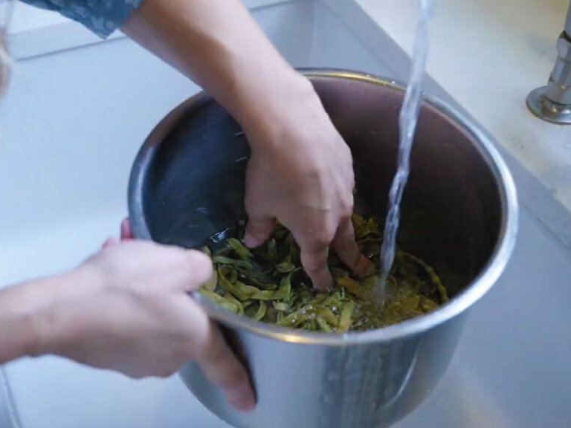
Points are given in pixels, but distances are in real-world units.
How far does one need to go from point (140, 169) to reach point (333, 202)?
129 mm

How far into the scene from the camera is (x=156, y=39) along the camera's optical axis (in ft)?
1.68

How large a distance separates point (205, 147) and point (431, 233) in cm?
19

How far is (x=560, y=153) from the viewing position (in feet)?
2.08

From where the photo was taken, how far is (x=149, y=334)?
1.23 feet

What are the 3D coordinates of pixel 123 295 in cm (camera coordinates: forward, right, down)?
(37, -8, 4)

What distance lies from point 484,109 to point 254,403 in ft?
1.19

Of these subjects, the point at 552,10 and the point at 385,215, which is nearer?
the point at 385,215

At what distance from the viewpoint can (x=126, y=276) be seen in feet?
1.21

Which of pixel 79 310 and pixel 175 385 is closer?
pixel 79 310

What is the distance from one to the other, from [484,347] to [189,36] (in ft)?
1.53

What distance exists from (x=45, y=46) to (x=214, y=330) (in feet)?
1.61

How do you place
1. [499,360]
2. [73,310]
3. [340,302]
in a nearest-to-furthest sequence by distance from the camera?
[73,310]
[340,302]
[499,360]

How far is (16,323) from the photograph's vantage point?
34cm

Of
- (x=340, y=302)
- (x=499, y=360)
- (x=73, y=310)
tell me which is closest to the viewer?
(x=73, y=310)

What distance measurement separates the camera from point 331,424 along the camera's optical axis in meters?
0.46

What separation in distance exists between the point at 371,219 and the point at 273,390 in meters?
0.24

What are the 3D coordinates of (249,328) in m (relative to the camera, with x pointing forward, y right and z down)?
(0.39, -0.02, 0.06)

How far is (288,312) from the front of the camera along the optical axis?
566 millimetres

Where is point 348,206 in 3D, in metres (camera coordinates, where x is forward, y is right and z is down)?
(0.52, 0.04, -0.01)

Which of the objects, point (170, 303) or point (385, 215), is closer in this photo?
point (170, 303)

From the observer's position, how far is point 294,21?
894 millimetres

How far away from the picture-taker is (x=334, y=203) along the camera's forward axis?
1.65 ft
